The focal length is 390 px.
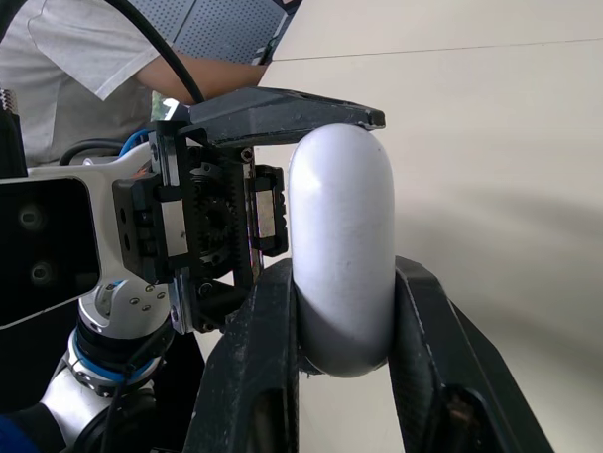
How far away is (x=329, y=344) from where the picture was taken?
7.2 centimetres

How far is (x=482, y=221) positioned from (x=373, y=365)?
18.0 cm

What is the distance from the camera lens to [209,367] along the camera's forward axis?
0.203 ft

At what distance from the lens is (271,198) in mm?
158

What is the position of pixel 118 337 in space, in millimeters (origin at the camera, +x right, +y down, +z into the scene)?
(-123, 74, 260)

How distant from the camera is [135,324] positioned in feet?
0.846

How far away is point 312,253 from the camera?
7.2 cm

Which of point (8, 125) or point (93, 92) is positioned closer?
point (8, 125)

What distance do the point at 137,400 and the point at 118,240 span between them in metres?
0.216

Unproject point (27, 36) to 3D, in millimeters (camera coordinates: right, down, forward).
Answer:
(-519, -359, 736)

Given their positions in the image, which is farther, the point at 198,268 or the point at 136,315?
the point at 136,315

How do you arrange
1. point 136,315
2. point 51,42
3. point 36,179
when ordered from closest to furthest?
point 36,179, point 136,315, point 51,42

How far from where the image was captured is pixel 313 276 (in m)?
0.072

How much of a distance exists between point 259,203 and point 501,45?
0.242 m

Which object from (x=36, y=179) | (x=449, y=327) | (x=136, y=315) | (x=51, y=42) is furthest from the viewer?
(x=51, y=42)

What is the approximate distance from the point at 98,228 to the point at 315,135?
99 millimetres

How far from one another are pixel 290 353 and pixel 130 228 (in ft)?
0.313

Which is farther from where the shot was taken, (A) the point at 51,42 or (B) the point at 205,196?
(A) the point at 51,42

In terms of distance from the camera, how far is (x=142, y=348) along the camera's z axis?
0.273 metres

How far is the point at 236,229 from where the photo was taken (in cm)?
14.9

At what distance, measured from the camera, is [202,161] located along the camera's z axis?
0.140 meters

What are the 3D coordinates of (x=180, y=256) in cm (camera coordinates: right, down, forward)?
(-4.2, 1.1, 13.5)

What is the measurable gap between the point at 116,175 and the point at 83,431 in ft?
0.771
